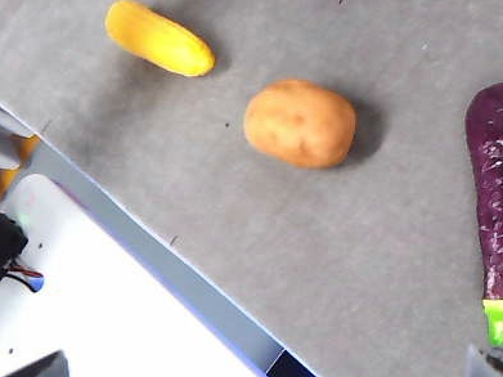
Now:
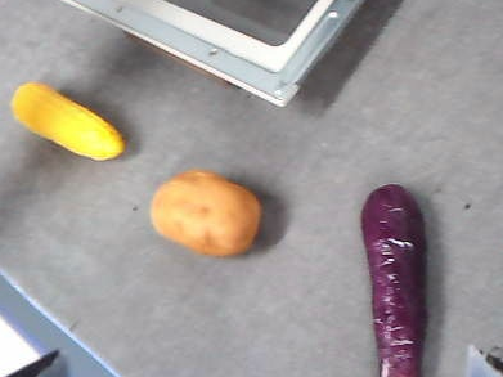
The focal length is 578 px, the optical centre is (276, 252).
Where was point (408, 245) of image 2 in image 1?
out of view
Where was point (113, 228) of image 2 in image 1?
[207, 145]
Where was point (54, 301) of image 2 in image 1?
[154, 218]
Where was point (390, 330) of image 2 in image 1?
[497, 237]
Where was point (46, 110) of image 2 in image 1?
[139, 26]
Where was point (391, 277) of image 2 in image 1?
[499, 181]
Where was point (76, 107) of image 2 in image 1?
[167, 22]
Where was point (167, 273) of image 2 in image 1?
[261, 188]
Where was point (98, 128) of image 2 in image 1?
[189, 42]
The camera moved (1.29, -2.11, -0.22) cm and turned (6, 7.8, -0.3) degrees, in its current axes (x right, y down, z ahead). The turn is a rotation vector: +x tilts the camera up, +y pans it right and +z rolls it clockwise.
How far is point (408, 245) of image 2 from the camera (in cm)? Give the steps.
Same point in image 1: out of view, so can't triangulate
Estimated depth: about 39.0 cm
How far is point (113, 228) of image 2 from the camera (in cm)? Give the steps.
Same point in image 1: (207, 145)
Lens distortion: small
Corrected for the turn = (207, 145) rotated by (-6, -7.8, 0.3) degrees = (127, 204)
Shift in y = 204 - 228 = -24 px
Pixels from centre = 204 - 252 = -48 px
Depth = (focal length * move down - pixels from centre * move ahead) / shift = (578 * (-2.11) - (-48) * (-0.22)) / (-24) = (-1219.58 - 10.56) / (-24) = -1230.14 / (-24) = 51.3 cm
